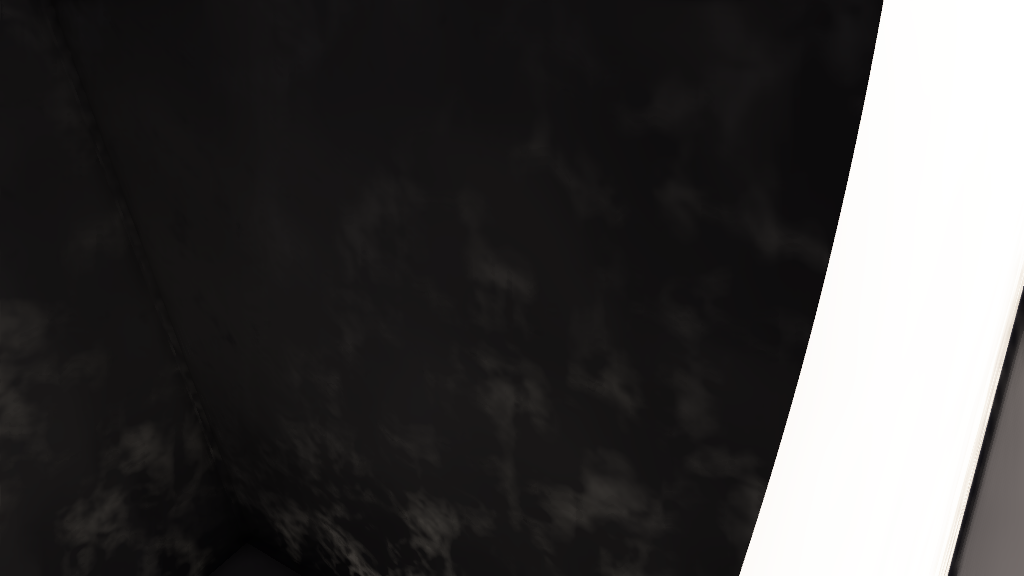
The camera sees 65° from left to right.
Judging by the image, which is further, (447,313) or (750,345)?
(447,313)

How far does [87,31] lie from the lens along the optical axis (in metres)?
0.730

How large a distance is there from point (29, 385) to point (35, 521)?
15.3cm

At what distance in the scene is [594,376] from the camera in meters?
0.564

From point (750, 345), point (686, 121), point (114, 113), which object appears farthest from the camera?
point (114, 113)

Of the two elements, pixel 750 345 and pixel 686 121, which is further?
pixel 750 345

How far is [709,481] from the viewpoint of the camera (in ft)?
1.800

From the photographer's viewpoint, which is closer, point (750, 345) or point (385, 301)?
point (750, 345)

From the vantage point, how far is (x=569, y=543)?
0.677 meters

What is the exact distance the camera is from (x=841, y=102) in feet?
1.247

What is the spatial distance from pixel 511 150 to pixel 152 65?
37.5 cm

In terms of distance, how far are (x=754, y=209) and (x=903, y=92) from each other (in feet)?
1.409

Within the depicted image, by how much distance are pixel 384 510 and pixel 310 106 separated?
0.437m

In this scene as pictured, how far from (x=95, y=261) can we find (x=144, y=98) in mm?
207

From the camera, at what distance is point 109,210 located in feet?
2.752

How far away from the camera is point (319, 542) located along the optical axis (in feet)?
3.201

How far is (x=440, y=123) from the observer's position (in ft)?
1.752

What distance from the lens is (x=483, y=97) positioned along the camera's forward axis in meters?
0.503

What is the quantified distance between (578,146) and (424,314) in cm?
22.2

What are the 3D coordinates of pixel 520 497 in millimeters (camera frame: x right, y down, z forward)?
(7, 178, 686)

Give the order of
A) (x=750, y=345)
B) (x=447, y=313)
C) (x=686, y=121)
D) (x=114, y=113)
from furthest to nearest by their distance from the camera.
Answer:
(x=114, y=113), (x=447, y=313), (x=750, y=345), (x=686, y=121)

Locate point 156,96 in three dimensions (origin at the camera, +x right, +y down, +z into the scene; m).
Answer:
(-0.314, -0.169, 0.715)

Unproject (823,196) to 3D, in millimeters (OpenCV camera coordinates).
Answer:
(157, -46, 407)
